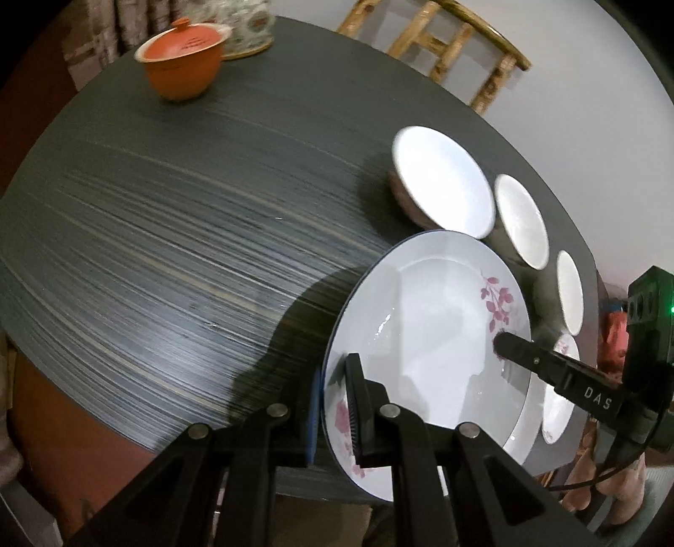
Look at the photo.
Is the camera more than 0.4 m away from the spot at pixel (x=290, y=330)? no
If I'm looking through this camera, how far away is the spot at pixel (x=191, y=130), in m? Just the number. 0.175
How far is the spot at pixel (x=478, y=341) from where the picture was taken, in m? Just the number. 0.166
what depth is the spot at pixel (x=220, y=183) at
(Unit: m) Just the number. 0.177
